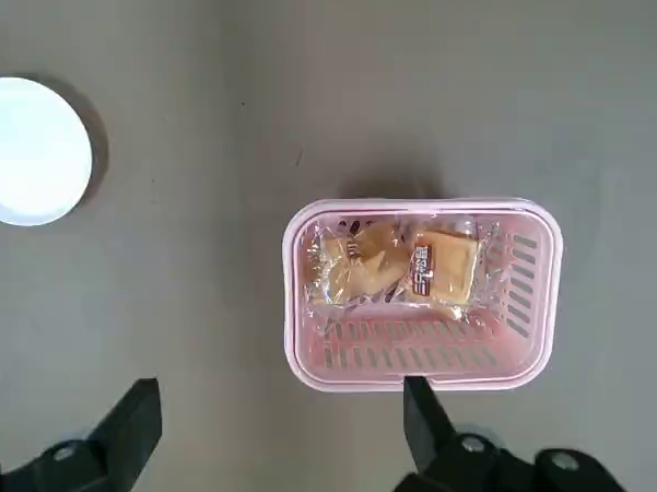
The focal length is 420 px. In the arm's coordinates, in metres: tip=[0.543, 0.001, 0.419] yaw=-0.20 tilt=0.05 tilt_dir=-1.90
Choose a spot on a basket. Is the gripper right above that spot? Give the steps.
Basket: pixel (418, 356)
Spot straight below the gripper: (302, 242)
Error right in the image ≈ 0.130 m
Error up in the image ≈ -0.145 m
Image right, in the arm's axes = (cos(yaw), sin(yaw)) = (cos(-0.20), sin(-0.20)) = (0.980, -0.199)
Image up, in the arm's axes = (-sin(yaw), cos(yaw)) = (0.199, 0.980)
Move = error right * image right + error up * image up = 0.130 * (0.980, -0.199) + (-0.145) * (0.199, 0.980) = (0.099, -0.168) m
New position = tip + move = (0.543, 0.001) + (0.099, -0.168) = (0.642, -0.167) m
Length of the move = sqrt(0.099^2 + (-0.168)^2) = 0.195 m
Lined up (within 0.02 m)? 0.195 >= 0.02, so no
